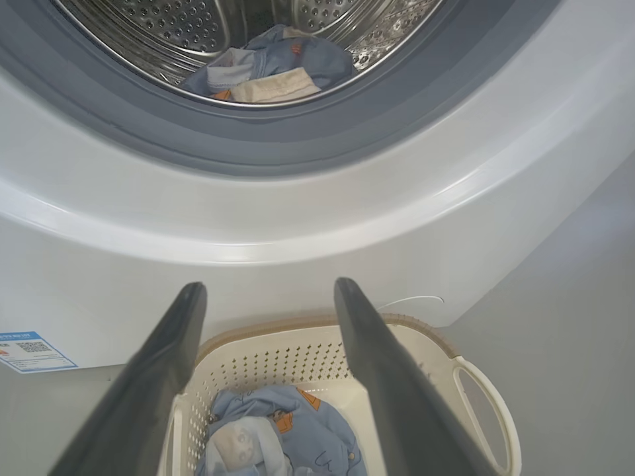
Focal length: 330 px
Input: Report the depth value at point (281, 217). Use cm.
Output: 26 centimetres
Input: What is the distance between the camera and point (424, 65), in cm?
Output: 24 centimetres
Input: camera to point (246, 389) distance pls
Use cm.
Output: 38 centimetres
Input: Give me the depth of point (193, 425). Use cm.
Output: 29 centimetres
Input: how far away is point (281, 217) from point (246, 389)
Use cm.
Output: 24 centimetres
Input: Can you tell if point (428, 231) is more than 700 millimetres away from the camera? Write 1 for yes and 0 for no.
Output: 0
